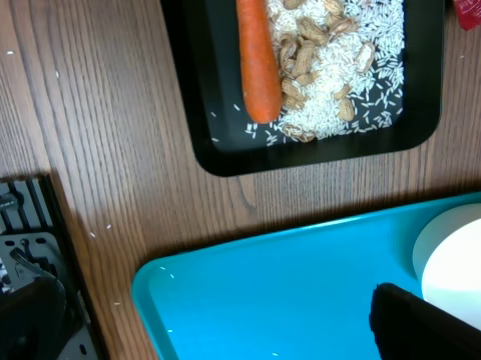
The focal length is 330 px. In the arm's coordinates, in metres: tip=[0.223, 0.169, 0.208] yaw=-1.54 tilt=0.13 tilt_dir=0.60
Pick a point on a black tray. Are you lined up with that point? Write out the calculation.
Black tray: pixel (199, 19)
Spot straight below the gripper: (233, 138)
Error right in the picture ≈ -0.030 m
Error up in the picture ≈ 0.098 m
Picture right, in the arm's axes = (cos(yaw), sin(yaw)) = (cos(-1.54), sin(-1.54)) = (0.031, -1.000)
Picture up, in the arm's axes = (-sin(yaw), cos(yaw)) = (1.000, 0.031)
Move = error right × picture right + error up × picture up = -0.030 × (0.031, -1.000) + 0.098 × (1.000, 0.031) = (0.097, 0.033) m
New position = tip + move = (0.223, 0.169) + (0.097, 0.033) = (0.320, 0.202) m
Distance to move = √(0.097² + 0.033²) = 0.102 m
Lined up (within 0.02 m)? 0.102 ≥ 0.02, so no
